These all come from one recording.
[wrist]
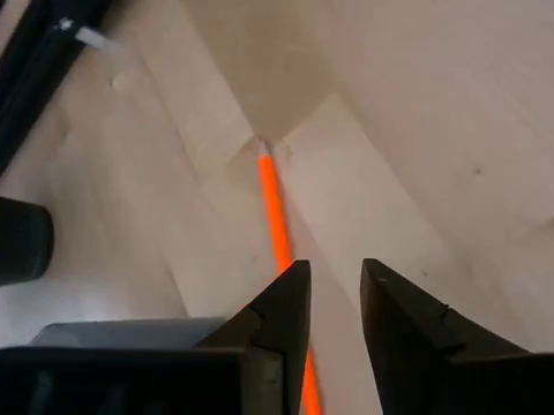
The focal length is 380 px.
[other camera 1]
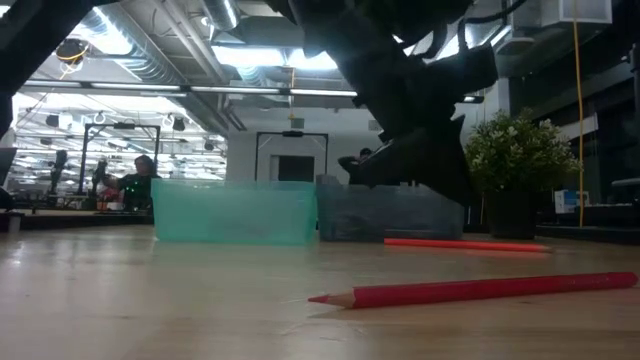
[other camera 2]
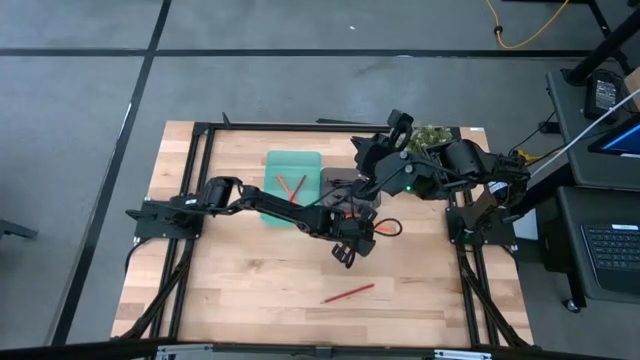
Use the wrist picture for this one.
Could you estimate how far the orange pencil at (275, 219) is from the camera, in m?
0.178 m
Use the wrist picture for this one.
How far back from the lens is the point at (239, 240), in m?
0.194 m
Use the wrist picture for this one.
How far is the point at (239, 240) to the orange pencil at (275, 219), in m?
0.027 m
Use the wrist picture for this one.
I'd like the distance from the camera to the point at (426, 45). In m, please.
0.145 m
